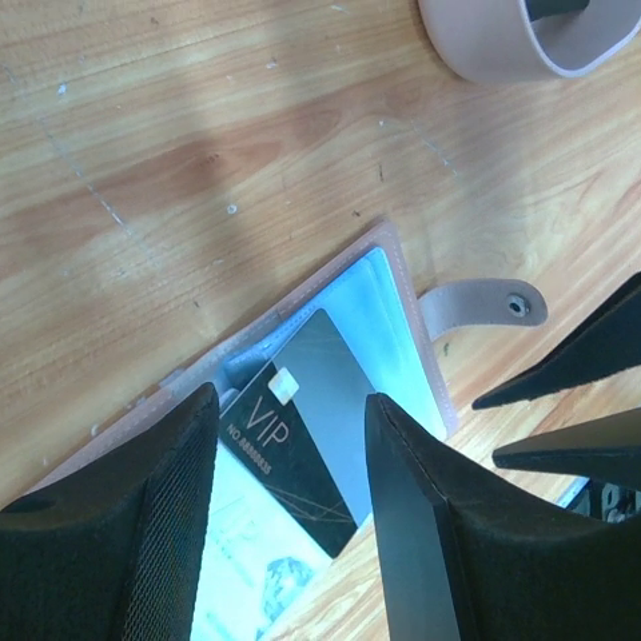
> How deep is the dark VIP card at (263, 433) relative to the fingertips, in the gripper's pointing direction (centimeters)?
Around 1.1 cm to go.
